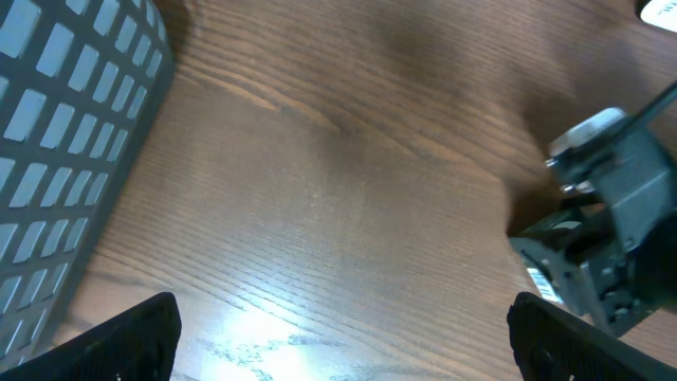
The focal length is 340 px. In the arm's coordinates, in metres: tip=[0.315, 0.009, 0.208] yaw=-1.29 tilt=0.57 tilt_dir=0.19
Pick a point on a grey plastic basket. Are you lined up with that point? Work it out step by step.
Grey plastic basket: at (88, 67)
Where the gripper would land: (324, 253)
Offset right in the picture: about -0.143 m
Offset up in the picture: about 0.115 m
Picture right, in the arm's axes = (cos(yaw), sin(yaw)) = (cos(-1.29), sin(-1.29)) = (0.277, -0.961)
Picture up, in the arm's axes = (-sin(yaw), cos(yaw)) = (0.961, 0.277)
Move = offset right * picture right + offset up * picture up = -0.143 * (0.277, -0.961) + 0.115 * (0.961, 0.277) = (0.071, 0.169) m
Target = tip + move = (0.315, 0.009) + (0.071, 0.169) = (0.386, 0.178) m
Distance to move = sqrt(0.071^2 + 0.169^2) = 0.183 m
Lined up (within 0.02 m)? 0.183 >= 0.02, so no
